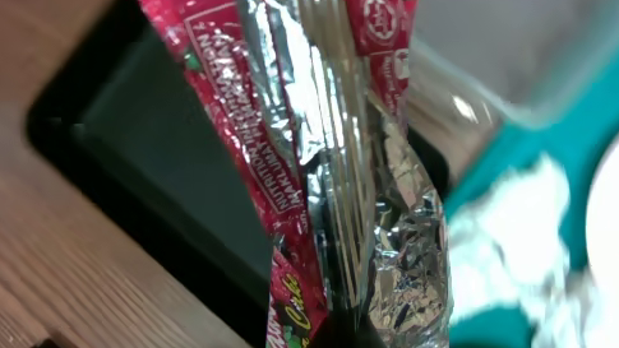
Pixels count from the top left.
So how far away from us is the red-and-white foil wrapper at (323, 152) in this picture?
79 mm.
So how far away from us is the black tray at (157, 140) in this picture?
348 mm.
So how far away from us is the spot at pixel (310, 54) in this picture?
78 mm.
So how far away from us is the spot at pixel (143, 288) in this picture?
346 mm.
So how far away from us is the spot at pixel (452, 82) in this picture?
303 mm.
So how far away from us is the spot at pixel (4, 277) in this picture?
369 mm.
